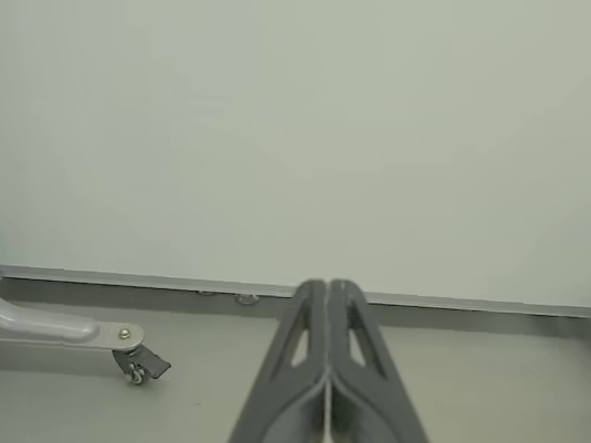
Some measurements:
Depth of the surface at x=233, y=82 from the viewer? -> 655 mm
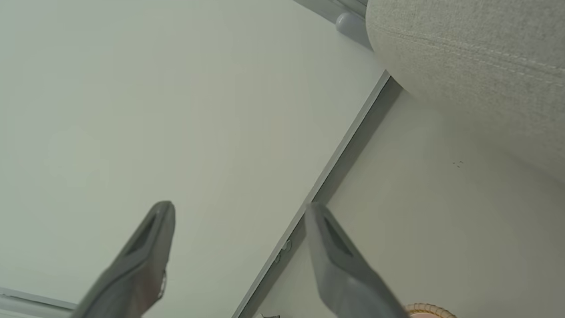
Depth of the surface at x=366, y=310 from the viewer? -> 73 mm
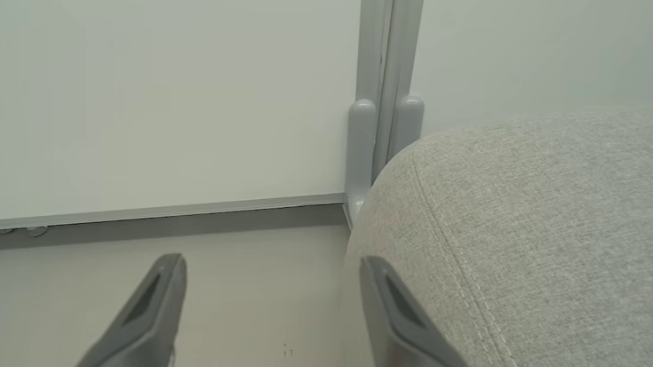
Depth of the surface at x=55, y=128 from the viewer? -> 591 mm
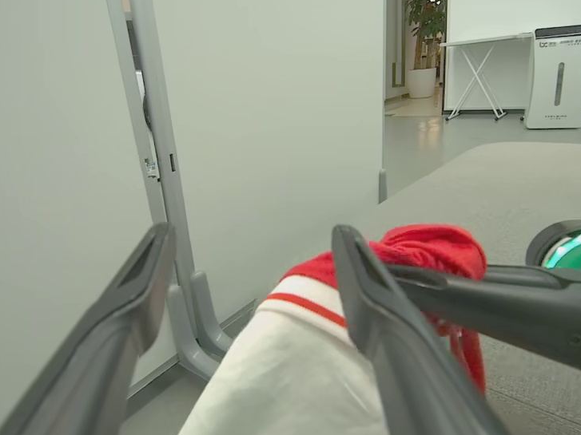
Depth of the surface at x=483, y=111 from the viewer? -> 3932 mm
